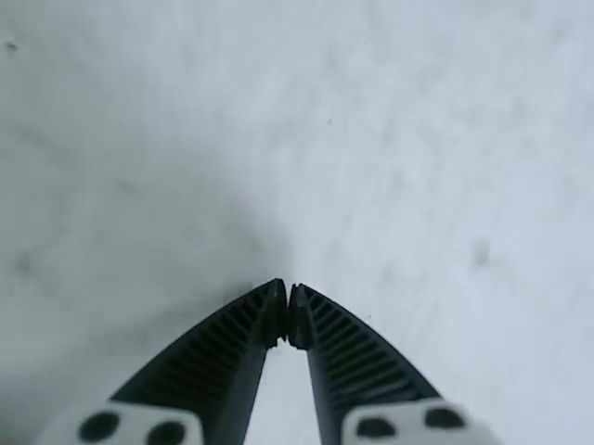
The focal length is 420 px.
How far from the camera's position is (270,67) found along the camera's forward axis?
125 millimetres

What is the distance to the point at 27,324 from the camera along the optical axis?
4.60 inches

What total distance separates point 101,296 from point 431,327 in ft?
0.346

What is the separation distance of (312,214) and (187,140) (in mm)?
43

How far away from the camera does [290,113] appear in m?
0.127

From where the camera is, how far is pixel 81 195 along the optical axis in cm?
11.6

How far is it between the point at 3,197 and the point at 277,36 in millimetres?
89

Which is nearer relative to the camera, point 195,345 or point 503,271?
point 195,345

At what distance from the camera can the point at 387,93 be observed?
5.25 inches

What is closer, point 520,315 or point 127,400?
point 127,400

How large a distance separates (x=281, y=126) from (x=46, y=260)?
7.6cm

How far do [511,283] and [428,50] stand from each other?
0.086 meters

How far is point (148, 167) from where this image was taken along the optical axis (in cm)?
11.9

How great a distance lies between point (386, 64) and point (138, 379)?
0.112 meters

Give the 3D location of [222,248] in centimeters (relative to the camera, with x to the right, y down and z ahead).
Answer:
(-2.6, 0.8, 12.6)

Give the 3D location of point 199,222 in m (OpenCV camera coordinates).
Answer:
(-0.032, 0.000, 0.123)

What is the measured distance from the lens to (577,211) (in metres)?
0.152

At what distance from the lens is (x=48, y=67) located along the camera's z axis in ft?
0.368

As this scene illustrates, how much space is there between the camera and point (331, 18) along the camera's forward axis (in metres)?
0.128

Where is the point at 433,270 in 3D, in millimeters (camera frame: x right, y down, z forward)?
(43, 16, 143)

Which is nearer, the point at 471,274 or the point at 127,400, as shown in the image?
the point at 127,400
